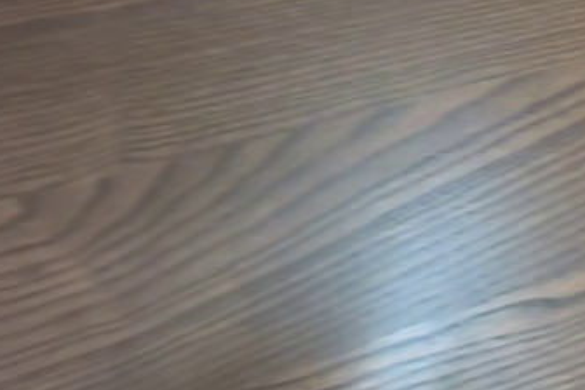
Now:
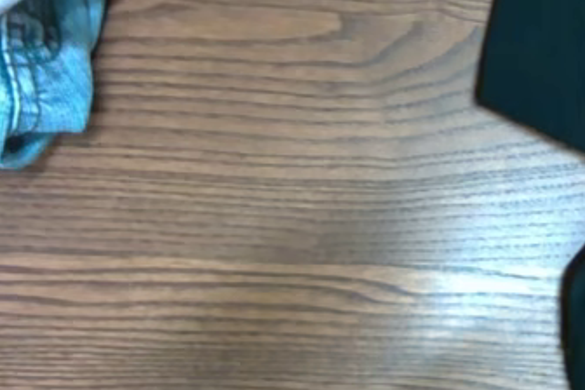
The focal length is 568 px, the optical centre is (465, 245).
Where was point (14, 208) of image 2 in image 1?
out of view
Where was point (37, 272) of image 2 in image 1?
out of view
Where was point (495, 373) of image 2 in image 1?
out of view
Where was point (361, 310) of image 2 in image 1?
out of view
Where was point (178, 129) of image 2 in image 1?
out of view
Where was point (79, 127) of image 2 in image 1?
out of view
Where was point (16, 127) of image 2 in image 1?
out of view
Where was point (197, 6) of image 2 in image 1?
out of view
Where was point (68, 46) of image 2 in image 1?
out of view
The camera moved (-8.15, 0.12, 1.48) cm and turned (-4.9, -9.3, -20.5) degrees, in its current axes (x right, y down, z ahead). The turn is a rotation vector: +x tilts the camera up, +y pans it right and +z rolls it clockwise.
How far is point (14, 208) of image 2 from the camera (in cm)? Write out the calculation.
Match in image 1: out of view, so can't triangulate
Depth by eye: about 25.6 cm
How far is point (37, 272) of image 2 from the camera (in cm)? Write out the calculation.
Match in image 1: out of view, so can't triangulate
Depth by eye: about 25.5 cm
